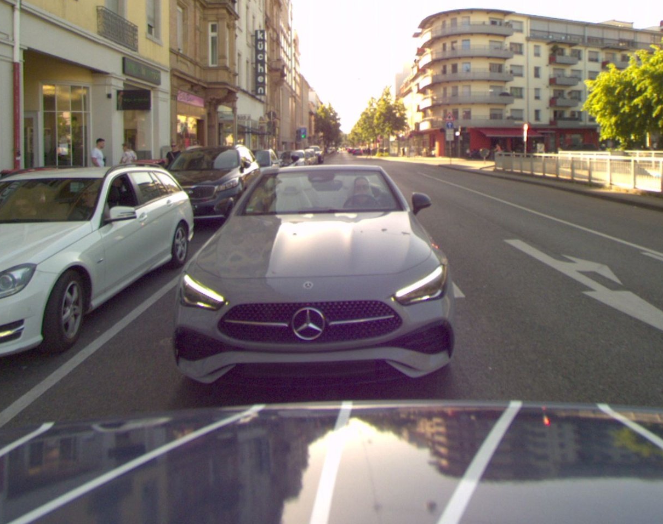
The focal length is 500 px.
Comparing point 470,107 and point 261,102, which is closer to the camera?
point 261,102

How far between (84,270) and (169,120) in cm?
1543

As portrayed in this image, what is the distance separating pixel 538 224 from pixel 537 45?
60612 mm

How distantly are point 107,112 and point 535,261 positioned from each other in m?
12.3

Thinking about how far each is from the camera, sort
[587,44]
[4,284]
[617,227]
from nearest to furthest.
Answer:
[4,284] < [617,227] < [587,44]

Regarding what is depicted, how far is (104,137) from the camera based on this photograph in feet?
46.2

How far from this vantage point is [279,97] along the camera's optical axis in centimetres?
4960

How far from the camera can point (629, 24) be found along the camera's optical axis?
69.8 metres

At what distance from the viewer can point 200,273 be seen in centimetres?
355

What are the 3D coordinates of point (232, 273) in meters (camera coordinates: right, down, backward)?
(-0.65, 0.05, -3.39)

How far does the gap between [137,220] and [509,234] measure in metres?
6.43

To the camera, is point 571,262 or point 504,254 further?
point 504,254

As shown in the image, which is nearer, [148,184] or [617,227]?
[148,184]

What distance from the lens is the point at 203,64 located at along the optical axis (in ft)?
73.4

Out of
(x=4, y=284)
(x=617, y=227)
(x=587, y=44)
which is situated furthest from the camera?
(x=587, y=44)

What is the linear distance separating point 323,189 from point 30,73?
12.1 meters

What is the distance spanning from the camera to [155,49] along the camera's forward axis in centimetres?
1662

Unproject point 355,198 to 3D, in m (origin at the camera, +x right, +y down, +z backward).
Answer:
(0.25, -0.65, -5.05)

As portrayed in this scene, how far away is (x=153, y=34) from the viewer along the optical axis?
55.4 feet

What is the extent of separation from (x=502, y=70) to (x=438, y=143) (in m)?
12.1

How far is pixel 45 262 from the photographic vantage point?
416 cm

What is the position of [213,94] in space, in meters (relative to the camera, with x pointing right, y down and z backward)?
(-5.60, -7.94, -22.80)

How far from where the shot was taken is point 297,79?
220 ft
